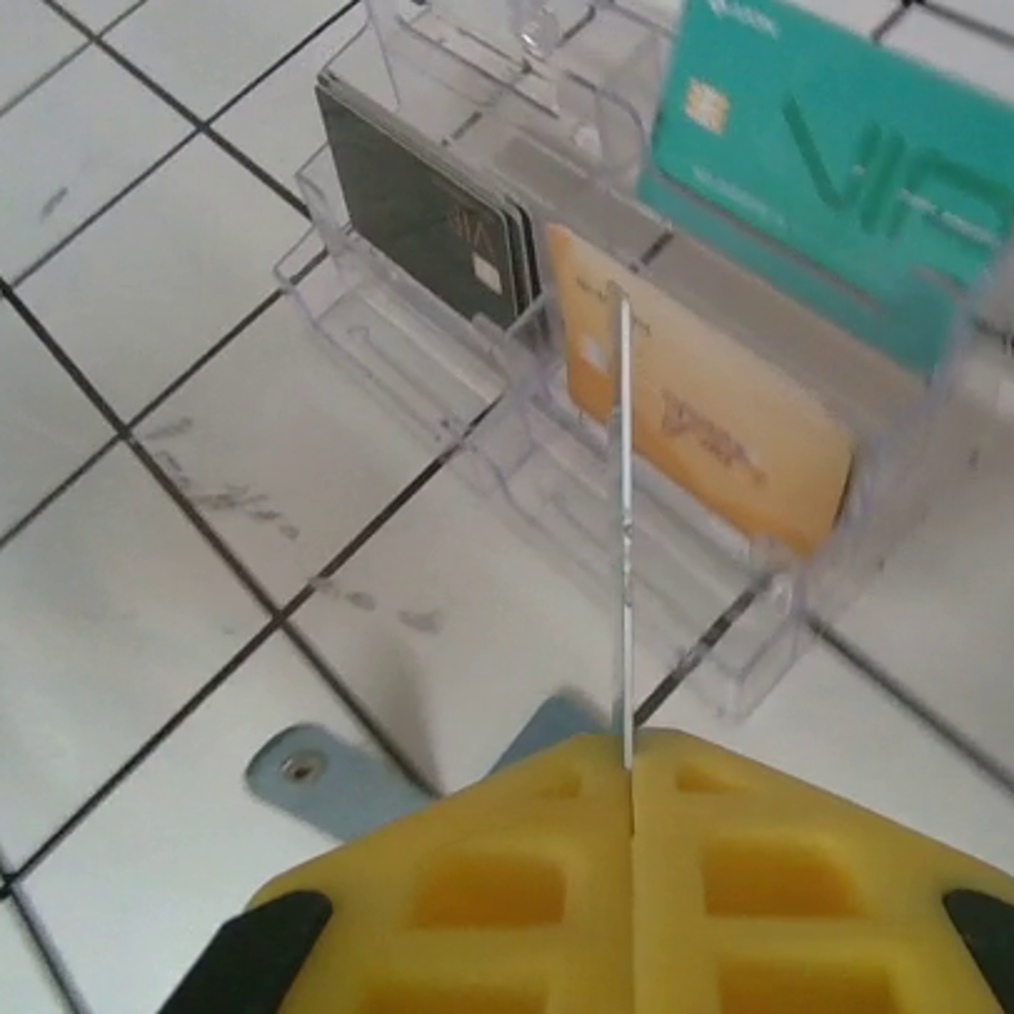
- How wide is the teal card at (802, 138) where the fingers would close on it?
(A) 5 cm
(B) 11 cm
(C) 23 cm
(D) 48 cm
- (A)
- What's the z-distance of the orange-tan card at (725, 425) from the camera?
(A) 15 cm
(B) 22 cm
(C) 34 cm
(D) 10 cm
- (B)
